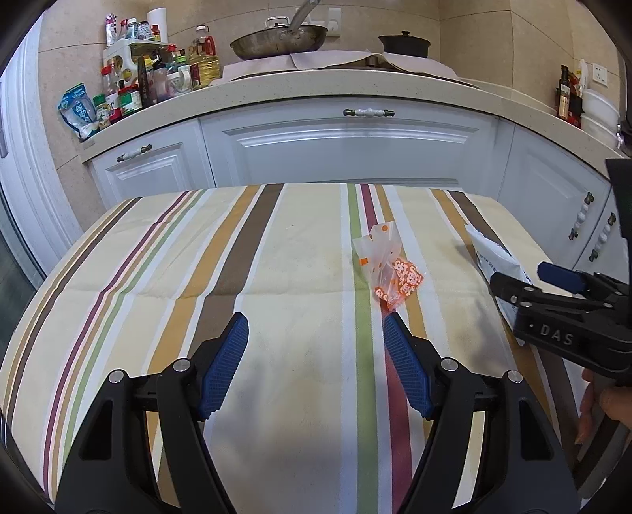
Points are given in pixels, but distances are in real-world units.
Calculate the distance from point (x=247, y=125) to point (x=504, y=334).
About 22.8in.
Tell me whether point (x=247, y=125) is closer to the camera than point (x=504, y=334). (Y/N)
N.
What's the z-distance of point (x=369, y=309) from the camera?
About 7.2in.
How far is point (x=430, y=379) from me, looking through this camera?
About 2.7in.
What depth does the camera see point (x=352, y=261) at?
About 8.8in.
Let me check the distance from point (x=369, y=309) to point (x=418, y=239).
About 4.3in.
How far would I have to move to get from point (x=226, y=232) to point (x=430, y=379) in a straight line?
About 10.3in.
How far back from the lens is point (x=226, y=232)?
About 10.7in.
